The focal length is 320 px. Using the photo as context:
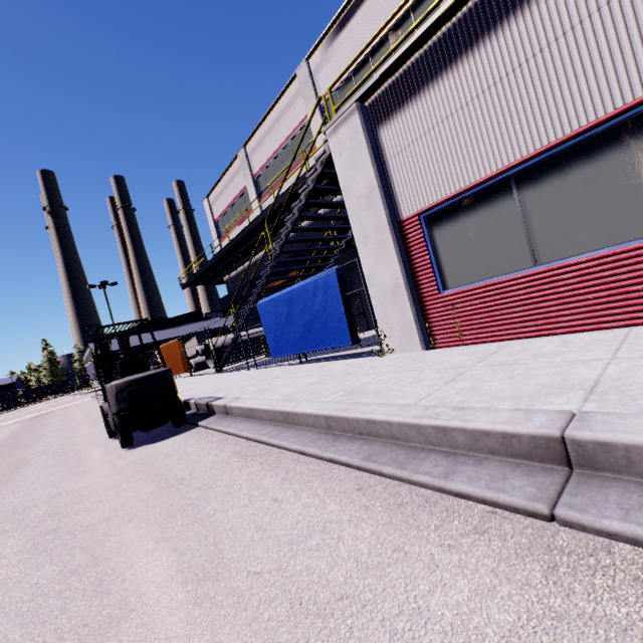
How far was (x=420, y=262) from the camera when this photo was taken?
6.07 m

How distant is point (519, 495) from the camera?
171cm

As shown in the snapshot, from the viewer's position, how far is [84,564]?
91.4 inches

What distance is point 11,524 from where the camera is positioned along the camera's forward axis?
3.47 metres

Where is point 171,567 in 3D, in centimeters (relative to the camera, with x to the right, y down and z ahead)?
(-94, 154, 202)

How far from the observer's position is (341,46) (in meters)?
15.8

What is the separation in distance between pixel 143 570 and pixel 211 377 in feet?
36.2

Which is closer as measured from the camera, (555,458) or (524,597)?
(524,597)

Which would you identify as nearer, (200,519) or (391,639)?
(391,639)

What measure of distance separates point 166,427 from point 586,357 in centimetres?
685

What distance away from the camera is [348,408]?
3.38 m

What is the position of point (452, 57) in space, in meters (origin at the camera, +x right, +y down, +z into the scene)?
(2.02, -4.06, 4.95)

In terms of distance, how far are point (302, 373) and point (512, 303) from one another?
4.17m

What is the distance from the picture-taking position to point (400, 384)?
3.88 meters

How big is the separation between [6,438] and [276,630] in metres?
17.6

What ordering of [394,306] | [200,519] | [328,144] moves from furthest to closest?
[328,144]
[394,306]
[200,519]

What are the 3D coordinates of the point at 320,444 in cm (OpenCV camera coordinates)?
(0, 122, 318)

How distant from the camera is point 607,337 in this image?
138 inches

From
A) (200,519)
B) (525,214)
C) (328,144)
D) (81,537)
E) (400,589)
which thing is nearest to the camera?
(400,589)

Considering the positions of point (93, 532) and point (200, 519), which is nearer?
point (200, 519)

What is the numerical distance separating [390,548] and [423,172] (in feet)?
18.7

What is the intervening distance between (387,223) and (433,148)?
4.70 ft

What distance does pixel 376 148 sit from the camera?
6.27 metres
